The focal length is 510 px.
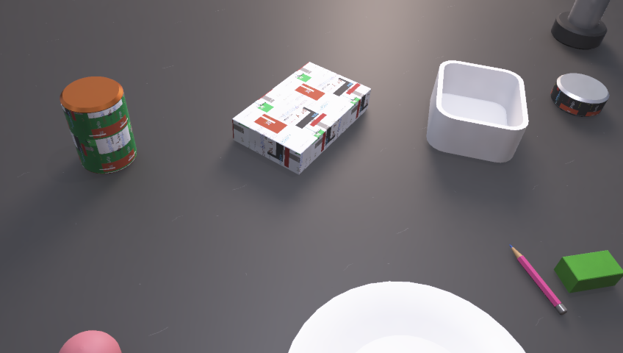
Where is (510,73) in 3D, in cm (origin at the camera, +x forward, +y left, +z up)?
(82.1, -31.7, 16.5)

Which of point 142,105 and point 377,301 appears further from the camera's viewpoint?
point 142,105

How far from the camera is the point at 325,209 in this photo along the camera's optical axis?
670mm

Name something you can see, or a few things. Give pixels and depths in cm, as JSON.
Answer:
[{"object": "box", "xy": [301, 116], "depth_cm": 74.0}, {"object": "can", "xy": [99, 123], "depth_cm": 62.6}, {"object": "bin", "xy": [477, 103], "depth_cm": 85.8}]

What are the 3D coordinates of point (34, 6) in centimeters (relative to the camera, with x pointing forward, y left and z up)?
(98.6, 53.2, 32.5)

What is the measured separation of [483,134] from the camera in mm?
732

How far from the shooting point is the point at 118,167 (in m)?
0.683

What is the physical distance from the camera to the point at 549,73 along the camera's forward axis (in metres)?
0.946

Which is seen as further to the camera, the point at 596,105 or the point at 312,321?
the point at 596,105

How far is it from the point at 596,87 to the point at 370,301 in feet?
1.917

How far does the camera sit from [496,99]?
0.859m

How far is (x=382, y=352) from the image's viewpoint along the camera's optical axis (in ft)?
1.739

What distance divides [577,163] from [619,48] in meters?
0.415

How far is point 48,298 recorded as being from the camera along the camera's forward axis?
552mm

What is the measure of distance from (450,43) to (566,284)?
55.1cm

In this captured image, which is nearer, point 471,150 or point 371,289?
point 371,289

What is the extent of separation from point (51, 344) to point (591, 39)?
3.398 ft

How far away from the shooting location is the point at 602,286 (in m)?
0.609
